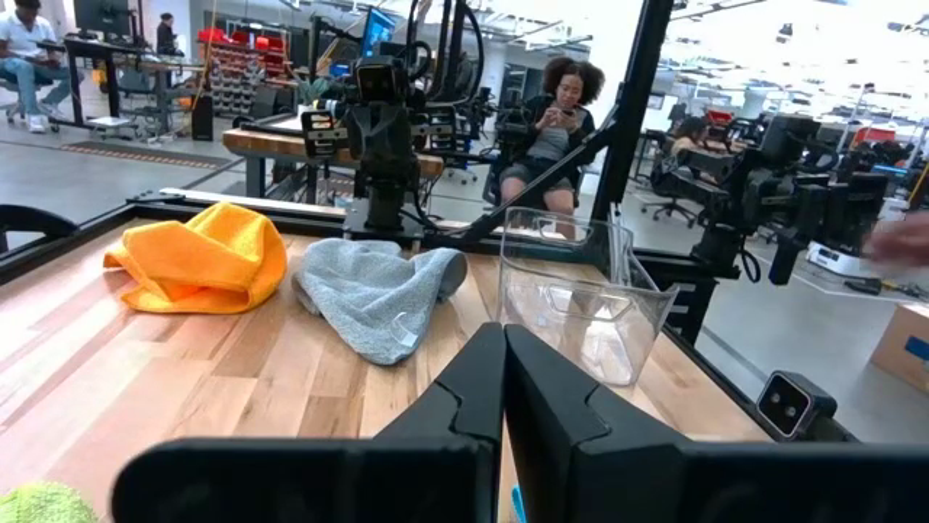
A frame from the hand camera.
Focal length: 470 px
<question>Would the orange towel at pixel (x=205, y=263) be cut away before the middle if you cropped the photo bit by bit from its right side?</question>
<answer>no</answer>
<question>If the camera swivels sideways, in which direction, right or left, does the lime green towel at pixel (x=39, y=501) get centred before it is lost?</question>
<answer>left</answer>
